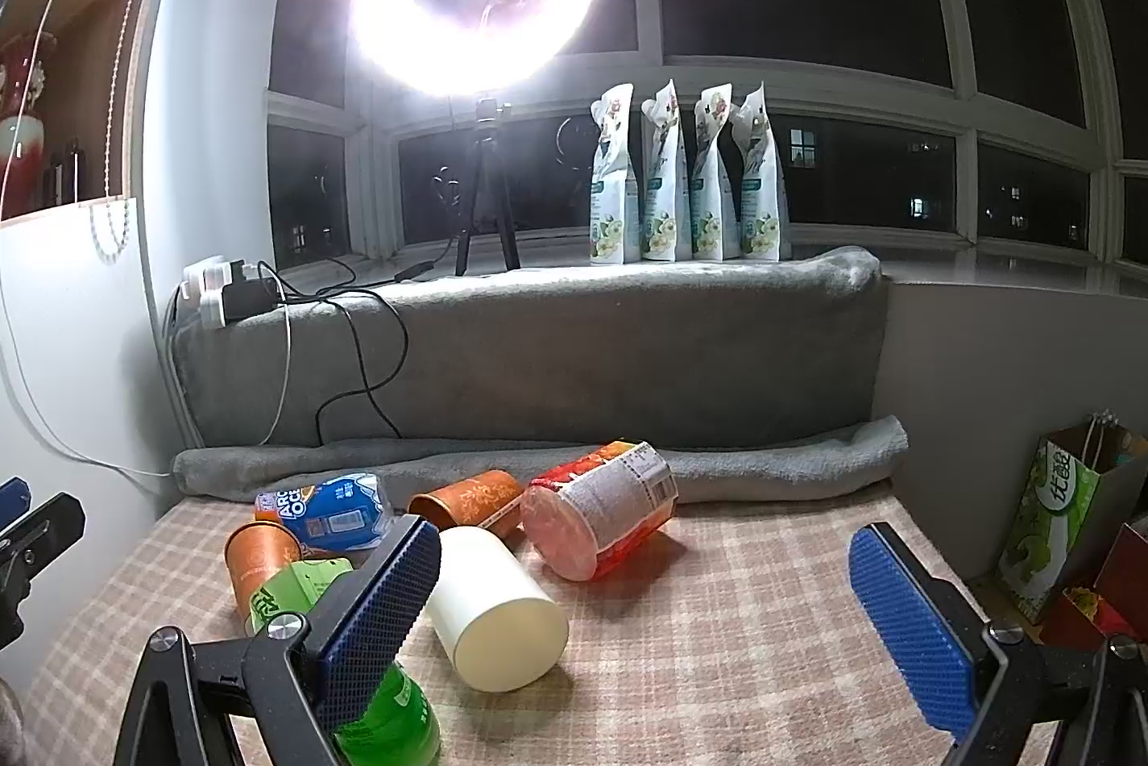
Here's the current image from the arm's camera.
**Tell me the move, in the camera's own directions (left/right, up/down, forward/back), that brings the red instant-noodle tub at (x=603, y=518) to where the cream-white cup at (x=498, y=618) is. Measure in millimetres. No need to be exact.**
51 millimeters left, 35 millimeters down, 85 millimeters back

**Is the width of the red instant-noodle tub at (x=603, y=518) greater than 100 millimeters? Write 1 for yes and 0 for no.**
0

